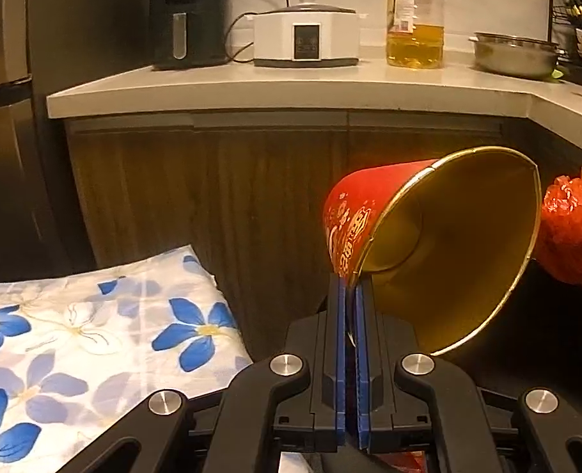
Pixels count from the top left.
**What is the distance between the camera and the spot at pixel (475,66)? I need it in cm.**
104.0

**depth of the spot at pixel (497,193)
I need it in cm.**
13.2

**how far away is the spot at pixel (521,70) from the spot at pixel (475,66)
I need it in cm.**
21.8

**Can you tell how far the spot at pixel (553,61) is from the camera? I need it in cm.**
82.2

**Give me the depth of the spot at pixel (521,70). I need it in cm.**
84.5

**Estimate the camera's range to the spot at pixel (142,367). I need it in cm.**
31.4

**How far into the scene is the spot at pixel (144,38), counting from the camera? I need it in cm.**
108.3

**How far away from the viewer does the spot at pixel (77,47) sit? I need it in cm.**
77.2

